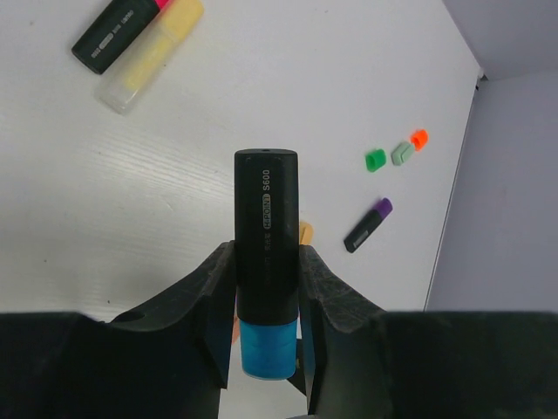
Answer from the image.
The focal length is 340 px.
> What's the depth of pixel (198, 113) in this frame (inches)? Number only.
12.3
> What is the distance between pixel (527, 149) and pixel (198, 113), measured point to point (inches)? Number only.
26.8
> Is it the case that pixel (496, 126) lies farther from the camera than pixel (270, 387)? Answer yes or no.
Yes
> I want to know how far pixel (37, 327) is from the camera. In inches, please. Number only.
1.3
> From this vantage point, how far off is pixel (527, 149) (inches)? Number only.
26.7
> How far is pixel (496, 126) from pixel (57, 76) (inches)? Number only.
31.6
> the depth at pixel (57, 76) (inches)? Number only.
9.4
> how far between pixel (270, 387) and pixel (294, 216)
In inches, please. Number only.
13.9
